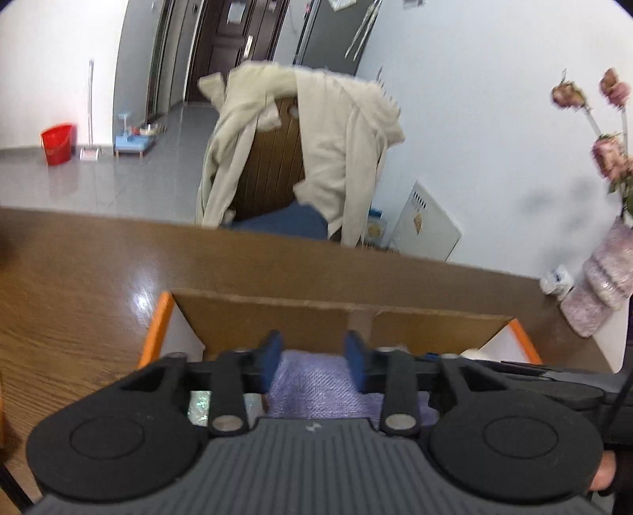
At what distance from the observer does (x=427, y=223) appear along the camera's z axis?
1132 mm

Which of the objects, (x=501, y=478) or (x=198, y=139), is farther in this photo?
(x=198, y=139)

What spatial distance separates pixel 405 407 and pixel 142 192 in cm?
201.0

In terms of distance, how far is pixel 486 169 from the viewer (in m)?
0.832

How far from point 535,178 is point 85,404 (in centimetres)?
93.1

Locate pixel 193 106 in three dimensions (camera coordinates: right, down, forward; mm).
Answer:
(-1659, -2142, 3358)

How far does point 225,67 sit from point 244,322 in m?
4.280

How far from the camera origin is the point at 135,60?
171.5 cm

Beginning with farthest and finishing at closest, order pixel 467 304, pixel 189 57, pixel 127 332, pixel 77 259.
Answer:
pixel 189 57 → pixel 467 304 → pixel 77 259 → pixel 127 332

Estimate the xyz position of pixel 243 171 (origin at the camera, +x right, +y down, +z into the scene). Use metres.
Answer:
(-0.196, -0.254, 0.769)

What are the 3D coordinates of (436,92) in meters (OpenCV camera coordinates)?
(0.556, -0.787, 1.109)

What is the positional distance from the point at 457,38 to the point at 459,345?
135.4 cm

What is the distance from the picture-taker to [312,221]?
2.449ft

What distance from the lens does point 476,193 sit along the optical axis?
2.892 ft

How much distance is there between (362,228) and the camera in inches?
34.76

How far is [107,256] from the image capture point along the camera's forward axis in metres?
0.265

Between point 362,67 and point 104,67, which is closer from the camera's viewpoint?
point 104,67

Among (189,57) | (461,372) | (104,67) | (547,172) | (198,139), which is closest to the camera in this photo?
(461,372)

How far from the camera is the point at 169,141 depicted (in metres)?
2.318

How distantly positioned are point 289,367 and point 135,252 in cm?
22.1

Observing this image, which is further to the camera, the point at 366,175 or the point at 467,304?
the point at 366,175

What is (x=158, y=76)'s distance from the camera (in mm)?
2423

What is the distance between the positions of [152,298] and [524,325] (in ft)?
1.646
